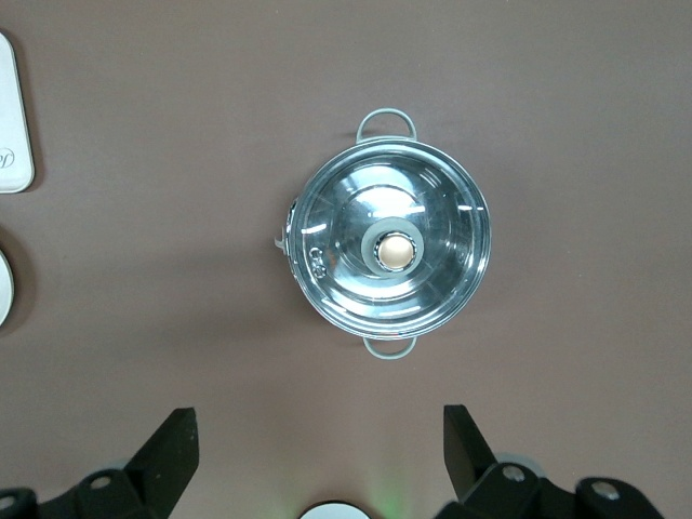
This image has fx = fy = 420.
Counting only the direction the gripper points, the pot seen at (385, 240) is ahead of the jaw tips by 0.292 meters.
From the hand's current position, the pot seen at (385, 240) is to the right.
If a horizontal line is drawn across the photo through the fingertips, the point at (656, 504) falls below it.
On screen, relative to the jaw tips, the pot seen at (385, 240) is higher.
